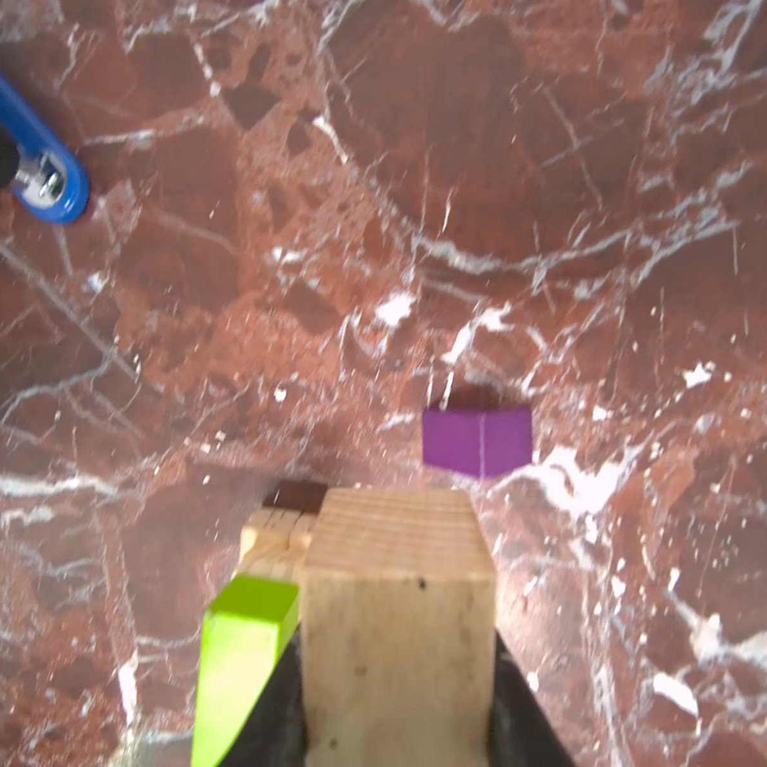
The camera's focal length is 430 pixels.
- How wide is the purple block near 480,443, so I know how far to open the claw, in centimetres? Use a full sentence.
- A gripper closing on the purple block near 480,443 needs an opening of about 3.0 cm.
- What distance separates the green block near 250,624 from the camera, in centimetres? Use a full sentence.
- From the lens, the green block near 250,624 is about 15.9 cm away.
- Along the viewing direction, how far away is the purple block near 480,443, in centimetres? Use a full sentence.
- The depth of the purple block near 480,443 is 20.3 cm.
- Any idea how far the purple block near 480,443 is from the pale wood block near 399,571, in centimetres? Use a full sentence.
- The direct distance between the purple block near 480,443 and the pale wood block near 399,571 works out to 14.5 cm.
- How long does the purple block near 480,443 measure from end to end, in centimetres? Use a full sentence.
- At its longest, the purple block near 480,443 measures roughly 5.7 cm.
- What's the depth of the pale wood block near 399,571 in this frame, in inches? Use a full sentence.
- The camera is separated from the pale wood block near 399,571 by 2.5 in.
